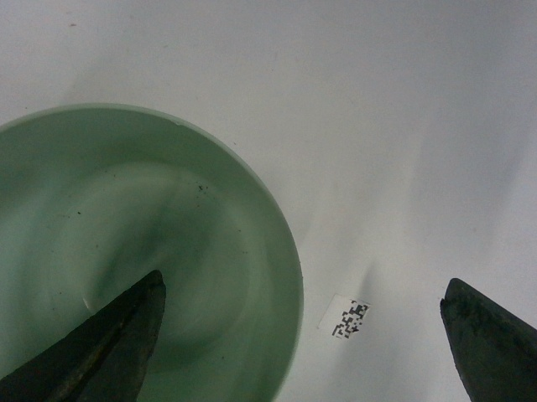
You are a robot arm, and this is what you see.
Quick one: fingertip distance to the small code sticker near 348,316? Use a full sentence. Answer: The small code sticker near 348,316 lies roughly 59 mm from the fingertips.
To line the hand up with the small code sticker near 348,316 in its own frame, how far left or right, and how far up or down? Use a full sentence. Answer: To line the gripper up with the small code sticker near 348,316 in its own frame, it should move 23 mm to the right and 46 mm down.
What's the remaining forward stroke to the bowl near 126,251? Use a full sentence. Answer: Depth-wise, along the approach, the bowl near 126,251 lies in front of the fingers by 36 mm.
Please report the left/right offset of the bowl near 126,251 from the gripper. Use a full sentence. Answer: Laterally, the bowl near 126,251 lies away from the gripper tips by 72 mm to the left.
